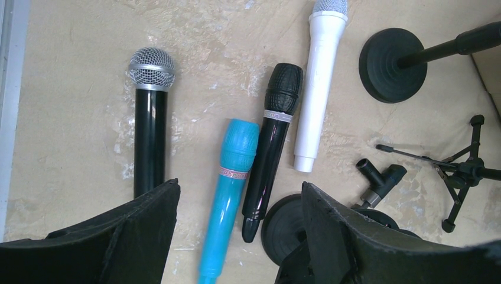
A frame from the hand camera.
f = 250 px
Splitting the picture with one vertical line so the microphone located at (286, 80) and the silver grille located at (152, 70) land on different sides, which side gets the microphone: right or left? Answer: right
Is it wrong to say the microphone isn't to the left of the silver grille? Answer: no
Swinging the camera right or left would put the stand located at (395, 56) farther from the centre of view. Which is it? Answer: left
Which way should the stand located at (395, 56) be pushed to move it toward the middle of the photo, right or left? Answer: left
